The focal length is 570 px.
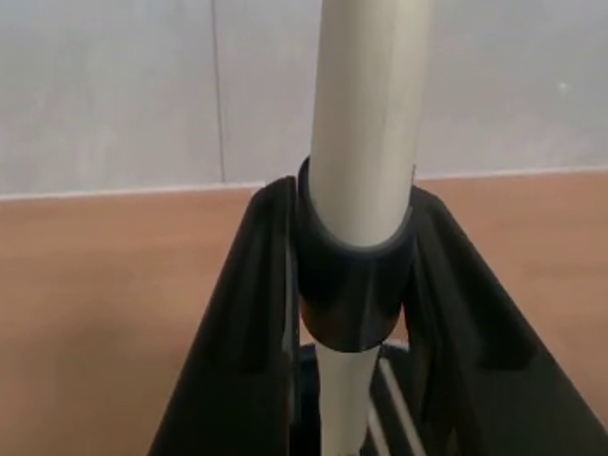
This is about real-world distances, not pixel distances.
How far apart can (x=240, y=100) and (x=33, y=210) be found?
0.258 m

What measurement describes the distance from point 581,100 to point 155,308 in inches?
22.38

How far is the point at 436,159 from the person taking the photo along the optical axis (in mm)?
712

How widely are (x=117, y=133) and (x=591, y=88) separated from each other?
0.571m

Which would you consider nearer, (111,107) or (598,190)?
(111,107)

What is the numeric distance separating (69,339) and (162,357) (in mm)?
85

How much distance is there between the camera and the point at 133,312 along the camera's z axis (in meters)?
0.513

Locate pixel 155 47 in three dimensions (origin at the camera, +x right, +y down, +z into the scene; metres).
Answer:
(-0.149, -0.182, 0.556)

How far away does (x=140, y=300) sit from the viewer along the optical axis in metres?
0.524

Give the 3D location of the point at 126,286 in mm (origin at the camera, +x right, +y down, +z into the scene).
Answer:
(-171, 56, 536)

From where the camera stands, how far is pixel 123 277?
54.4 cm

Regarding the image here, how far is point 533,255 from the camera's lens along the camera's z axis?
62.9cm

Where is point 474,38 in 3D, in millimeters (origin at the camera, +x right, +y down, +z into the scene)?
(189, -210, 611)

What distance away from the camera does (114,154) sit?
62.5cm

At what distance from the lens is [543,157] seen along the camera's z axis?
29.31 inches

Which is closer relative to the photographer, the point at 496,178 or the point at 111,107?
the point at 111,107

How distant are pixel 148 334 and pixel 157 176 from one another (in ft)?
0.732

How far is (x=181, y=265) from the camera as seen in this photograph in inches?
22.22

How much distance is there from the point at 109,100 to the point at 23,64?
0.285 ft

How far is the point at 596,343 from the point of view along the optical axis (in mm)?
538
